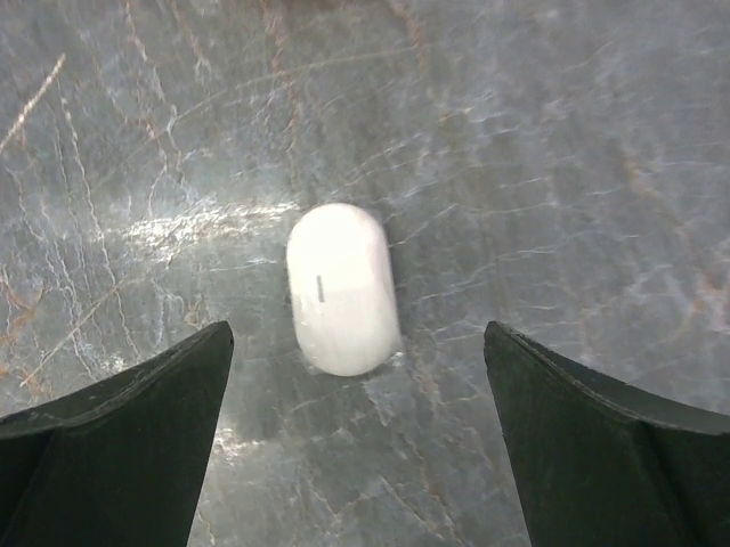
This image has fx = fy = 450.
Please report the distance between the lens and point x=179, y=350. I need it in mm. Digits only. 120
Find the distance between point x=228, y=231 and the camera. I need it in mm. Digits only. 191
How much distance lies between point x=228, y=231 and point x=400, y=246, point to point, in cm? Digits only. 7.4
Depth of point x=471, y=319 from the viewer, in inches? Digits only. 7.4
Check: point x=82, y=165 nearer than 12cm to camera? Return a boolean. false
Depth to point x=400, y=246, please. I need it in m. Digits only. 0.191
